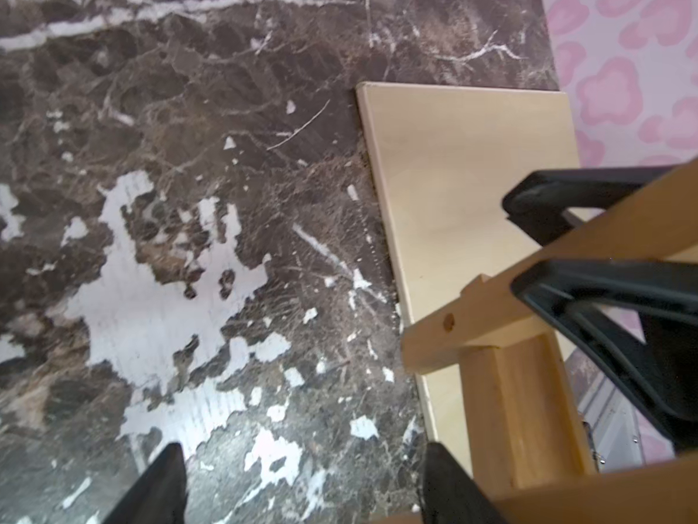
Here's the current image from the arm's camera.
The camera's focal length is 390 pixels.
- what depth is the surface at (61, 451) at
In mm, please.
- 145 millimeters
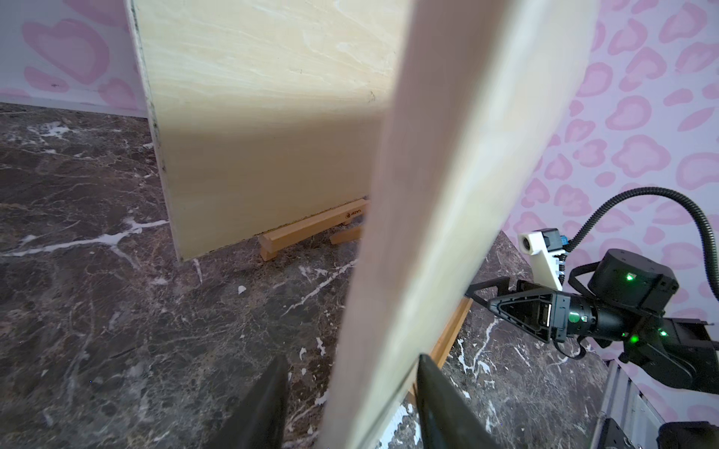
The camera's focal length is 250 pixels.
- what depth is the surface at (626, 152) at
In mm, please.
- 580 millimeters
